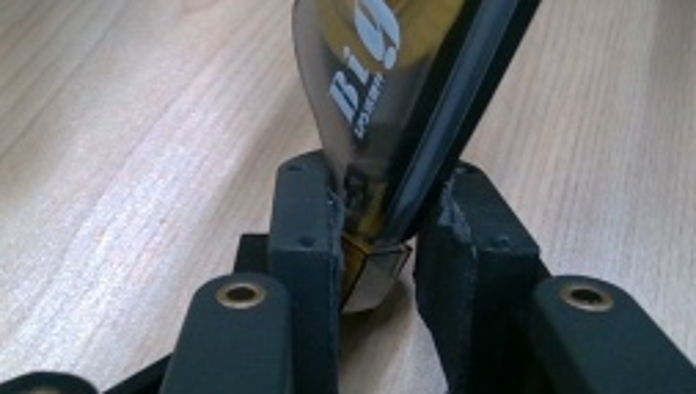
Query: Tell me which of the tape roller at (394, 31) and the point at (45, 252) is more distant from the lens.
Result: The point at (45, 252)
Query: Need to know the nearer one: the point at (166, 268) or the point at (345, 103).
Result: The point at (345, 103)
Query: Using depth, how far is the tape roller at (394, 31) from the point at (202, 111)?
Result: 6 cm
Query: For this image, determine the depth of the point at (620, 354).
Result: 6 cm
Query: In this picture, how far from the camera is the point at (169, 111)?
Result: 12 cm
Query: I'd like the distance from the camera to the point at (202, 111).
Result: 12 cm
